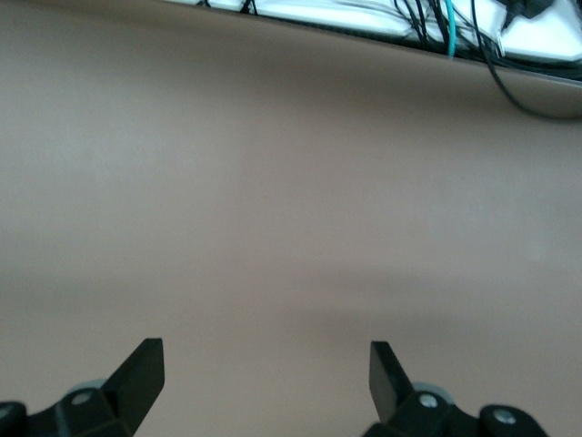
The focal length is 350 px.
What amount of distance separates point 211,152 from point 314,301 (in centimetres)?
26.6

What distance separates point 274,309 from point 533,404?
451 mm

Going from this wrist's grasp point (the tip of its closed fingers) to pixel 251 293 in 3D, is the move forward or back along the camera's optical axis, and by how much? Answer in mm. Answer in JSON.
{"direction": "forward", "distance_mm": 355}

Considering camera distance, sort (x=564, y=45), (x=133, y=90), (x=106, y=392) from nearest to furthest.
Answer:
(x=106, y=392), (x=133, y=90), (x=564, y=45)

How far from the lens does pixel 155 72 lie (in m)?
0.497

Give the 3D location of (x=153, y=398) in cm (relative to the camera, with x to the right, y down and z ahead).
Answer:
(-5.6, 7.2, 14.0)

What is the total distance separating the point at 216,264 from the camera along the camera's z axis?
513mm

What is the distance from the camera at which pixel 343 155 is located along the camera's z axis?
0.524 m

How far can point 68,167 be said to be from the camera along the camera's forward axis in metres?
0.492

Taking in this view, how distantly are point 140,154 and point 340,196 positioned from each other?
295 mm

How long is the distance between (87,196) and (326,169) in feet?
1.126

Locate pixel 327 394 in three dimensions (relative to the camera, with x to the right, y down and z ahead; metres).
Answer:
(0.053, 0.267, 0.535)

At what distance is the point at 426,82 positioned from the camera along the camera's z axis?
531 millimetres

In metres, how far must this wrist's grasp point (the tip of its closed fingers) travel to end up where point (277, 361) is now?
0.394

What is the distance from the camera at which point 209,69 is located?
0.503 metres

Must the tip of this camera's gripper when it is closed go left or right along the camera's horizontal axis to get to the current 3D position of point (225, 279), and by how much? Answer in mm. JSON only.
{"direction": "left", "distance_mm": 88}

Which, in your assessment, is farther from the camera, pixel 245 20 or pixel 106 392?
pixel 245 20

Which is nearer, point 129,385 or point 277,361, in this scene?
point 129,385

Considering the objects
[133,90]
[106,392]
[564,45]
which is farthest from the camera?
[564,45]

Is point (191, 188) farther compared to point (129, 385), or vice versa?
point (191, 188)

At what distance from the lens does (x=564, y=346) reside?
56.5 centimetres

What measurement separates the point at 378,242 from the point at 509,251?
214mm

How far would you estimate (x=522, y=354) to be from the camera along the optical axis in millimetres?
560

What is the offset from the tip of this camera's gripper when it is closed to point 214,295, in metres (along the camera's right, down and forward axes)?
(-0.105, 0.051, 0.351)

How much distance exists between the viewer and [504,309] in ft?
1.819

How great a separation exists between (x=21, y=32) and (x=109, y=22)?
117 mm

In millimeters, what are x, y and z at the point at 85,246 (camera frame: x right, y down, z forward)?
(-295, 37, 498)
